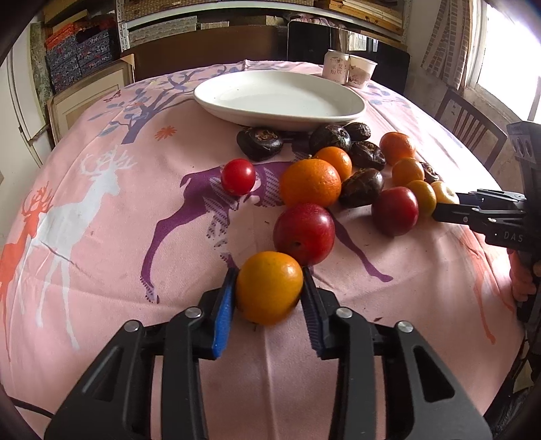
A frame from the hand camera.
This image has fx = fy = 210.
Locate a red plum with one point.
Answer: column 303, row 234
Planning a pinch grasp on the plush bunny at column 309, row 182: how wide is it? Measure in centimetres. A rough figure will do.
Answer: This photo doesn't show any plush bunny.
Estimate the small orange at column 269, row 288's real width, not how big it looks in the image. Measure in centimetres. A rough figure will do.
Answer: That'd be about 3 cm.
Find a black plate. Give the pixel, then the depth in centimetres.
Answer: The camera can't see the black plate from here.
